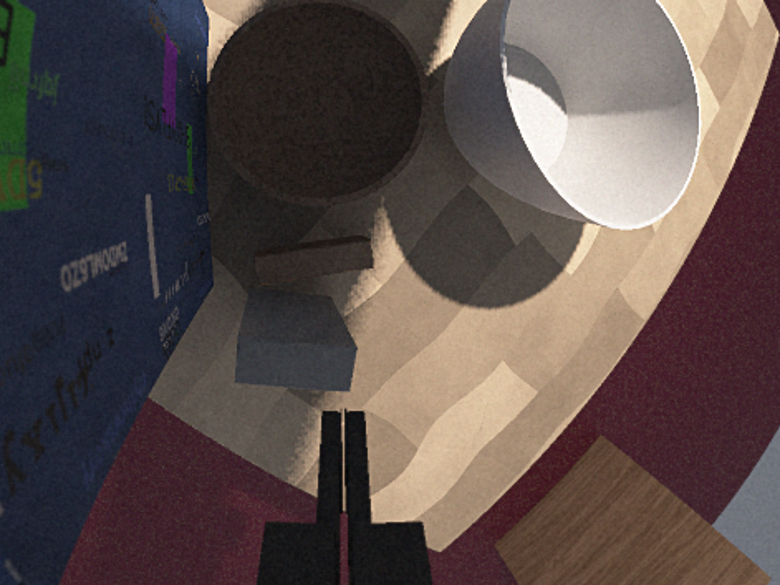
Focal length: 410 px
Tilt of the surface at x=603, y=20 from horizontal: 83 degrees
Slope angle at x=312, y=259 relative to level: 1 degree
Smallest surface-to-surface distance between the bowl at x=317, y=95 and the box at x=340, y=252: 21 millimeters
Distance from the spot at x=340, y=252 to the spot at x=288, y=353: 67 millimeters
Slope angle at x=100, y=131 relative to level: 90 degrees
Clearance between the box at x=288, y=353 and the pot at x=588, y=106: 91 millimeters
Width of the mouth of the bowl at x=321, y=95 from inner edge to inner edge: 91 millimeters
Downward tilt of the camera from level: 69 degrees
